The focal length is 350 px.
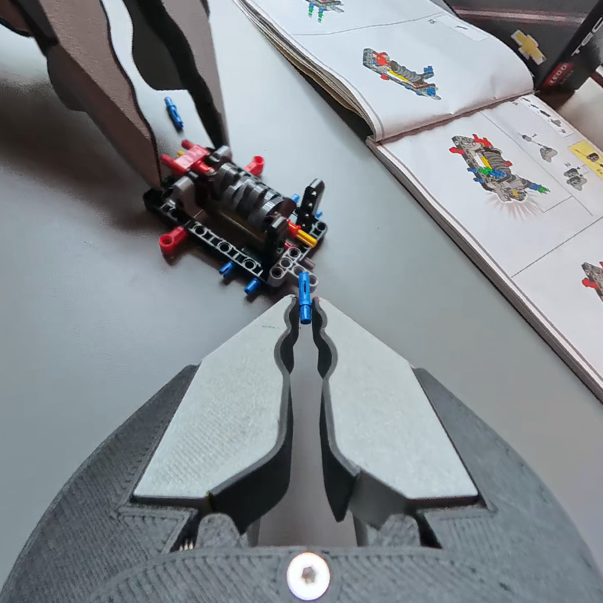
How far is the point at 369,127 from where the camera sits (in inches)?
10.90

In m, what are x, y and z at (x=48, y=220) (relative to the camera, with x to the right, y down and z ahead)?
(-0.131, -0.040, 0.190)

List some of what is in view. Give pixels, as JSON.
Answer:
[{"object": "blue pin", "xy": [304, 300]}]

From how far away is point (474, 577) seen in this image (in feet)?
0.150

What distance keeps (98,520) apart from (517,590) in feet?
0.216

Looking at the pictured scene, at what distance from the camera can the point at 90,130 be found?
22.7 cm

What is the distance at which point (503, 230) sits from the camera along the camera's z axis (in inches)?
9.42

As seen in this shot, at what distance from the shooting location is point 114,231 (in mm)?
194

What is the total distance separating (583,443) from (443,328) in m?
0.093

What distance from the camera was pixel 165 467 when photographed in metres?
0.067

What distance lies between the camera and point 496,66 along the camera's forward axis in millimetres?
322

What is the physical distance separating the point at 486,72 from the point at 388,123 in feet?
0.426

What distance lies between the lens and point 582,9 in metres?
0.294

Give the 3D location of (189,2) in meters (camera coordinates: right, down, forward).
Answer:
(-0.055, -0.146, 0.192)

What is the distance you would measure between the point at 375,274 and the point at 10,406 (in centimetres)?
18.6
